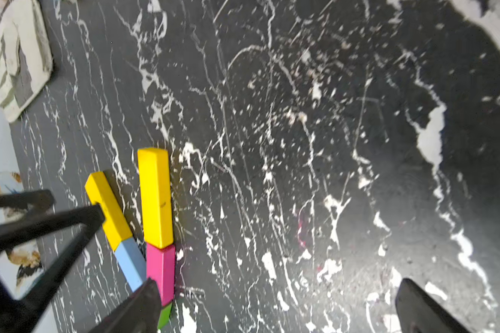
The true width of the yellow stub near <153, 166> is 31 mm.
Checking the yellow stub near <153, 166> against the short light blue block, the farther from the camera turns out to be the short light blue block.
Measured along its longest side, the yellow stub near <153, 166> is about 93 mm.
